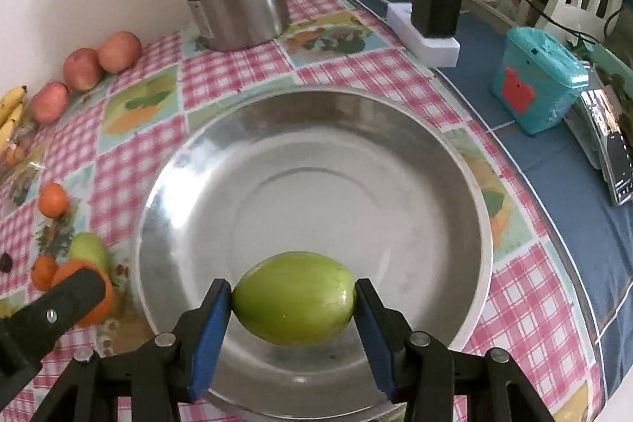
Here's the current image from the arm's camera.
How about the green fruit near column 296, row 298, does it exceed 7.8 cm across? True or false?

False

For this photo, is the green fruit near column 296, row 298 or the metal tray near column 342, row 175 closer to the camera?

The green fruit

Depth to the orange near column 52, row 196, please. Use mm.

Roughly 229 mm

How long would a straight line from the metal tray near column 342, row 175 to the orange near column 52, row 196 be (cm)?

Roughly 29.8 cm

